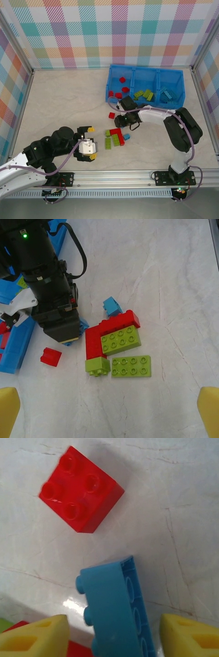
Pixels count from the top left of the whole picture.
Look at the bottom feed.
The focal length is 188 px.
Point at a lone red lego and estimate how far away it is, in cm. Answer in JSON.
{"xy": [80, 489], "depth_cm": 9.1}
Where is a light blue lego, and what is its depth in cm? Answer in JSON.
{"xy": [116, 614], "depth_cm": 7.1}
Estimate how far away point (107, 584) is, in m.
0.072
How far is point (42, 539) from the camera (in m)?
0.123
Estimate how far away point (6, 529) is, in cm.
13.1
